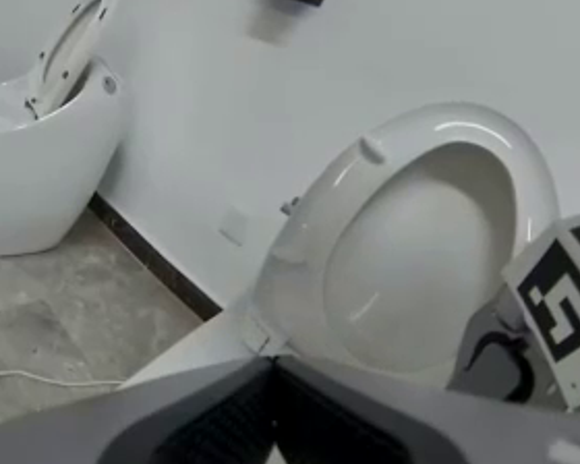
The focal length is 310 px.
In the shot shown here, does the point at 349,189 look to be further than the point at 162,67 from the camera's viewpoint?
No

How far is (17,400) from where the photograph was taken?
46.3cm

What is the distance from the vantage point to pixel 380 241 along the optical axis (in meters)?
0.44

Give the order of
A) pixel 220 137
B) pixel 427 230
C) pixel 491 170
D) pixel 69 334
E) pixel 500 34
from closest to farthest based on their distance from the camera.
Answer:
pixel 491 170
pixel 427 230
pixel 500 34
pixel 69 334
pixel 220 137

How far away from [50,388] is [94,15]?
971 mm

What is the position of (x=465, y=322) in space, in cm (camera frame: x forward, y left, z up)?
(38.9, -23.4, -12.2)

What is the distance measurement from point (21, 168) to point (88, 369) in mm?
523

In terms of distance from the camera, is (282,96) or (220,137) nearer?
(282,96)

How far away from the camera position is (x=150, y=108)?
971 millimetres

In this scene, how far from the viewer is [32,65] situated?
98.3 cm

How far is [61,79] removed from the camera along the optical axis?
607mm

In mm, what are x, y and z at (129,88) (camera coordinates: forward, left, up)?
(999, 593, 535)

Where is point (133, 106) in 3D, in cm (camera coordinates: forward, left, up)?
(100.3, 56.9, 45.7)

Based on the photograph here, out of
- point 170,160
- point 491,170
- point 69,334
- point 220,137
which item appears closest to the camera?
point 491,170

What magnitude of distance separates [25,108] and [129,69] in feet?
1.38

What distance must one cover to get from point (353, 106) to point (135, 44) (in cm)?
86.1

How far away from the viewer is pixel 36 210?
0.71 meters

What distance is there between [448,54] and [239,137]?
1.907 ft

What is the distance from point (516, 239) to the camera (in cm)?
34.9

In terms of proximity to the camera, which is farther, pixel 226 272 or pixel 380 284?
pixel 226 272

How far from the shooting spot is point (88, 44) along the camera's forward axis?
1.991 ft

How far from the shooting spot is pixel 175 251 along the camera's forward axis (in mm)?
1004

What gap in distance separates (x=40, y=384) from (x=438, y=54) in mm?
1161
